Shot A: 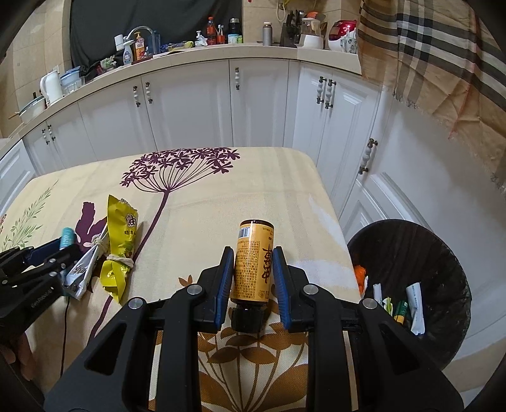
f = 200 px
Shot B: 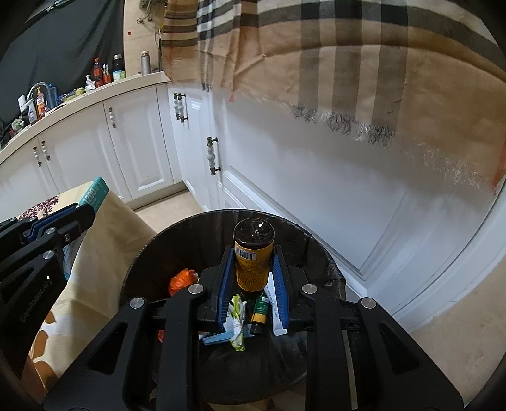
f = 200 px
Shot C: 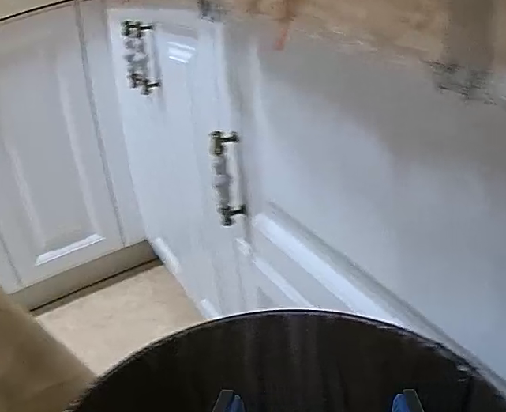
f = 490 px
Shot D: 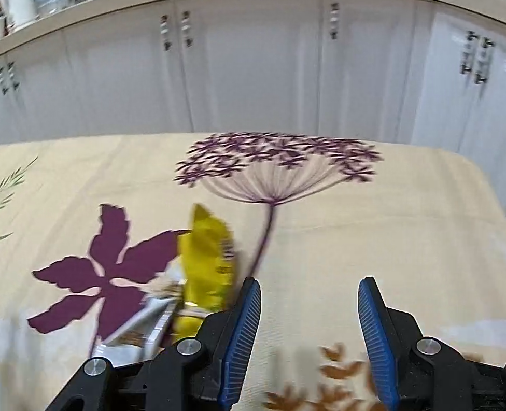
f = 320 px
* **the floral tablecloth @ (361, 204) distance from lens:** 9 in
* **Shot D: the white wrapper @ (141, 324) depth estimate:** 6 in
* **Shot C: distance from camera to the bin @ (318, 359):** 12 in
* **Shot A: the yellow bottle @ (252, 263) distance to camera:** 4 in
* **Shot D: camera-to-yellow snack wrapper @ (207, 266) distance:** 6 in
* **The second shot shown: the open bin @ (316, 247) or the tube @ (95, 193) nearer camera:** the tube
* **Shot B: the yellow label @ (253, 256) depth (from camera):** 4 in
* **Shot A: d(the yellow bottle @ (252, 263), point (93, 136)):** 49 in
